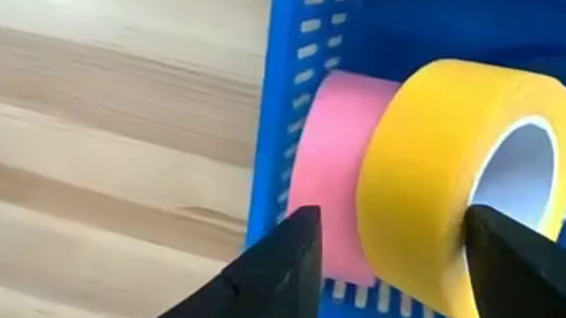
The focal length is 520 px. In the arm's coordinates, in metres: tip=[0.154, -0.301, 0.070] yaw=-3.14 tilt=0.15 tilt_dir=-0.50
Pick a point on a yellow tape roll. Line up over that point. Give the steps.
Yellow tape roll: at (473, 142)
Spot straight below the gripper: (401, 224)
Offset right in the image ≈ 0.013 m
Offset up in the image ≈ 0.018 m
Image right, in the arm's axes = (cos(yaw), sin(yaw)) = (cos(-3.14), sin(-3.14)) = (-1.000, -0.002)
Image up, in the arm's axes = (-sin(yaw), cos(yaw)) = (0.002, -1.000)
Move = offset right × image right + offset up × image up = 0.013 × (-1.000, -0.002) + 0.018 × (0.002, -1.000) = (-0.013, -0.018) m
Target = tip + move = (0.154, -0.301) + (-0.013, -0.018) = (0.141, -0.319) m
Length of the move = √((-0.013)² + (-0.018)²) = 0.022 m
Lined up to begin with (within 0.02 m)? 0.022 ≥ 0.02, so no
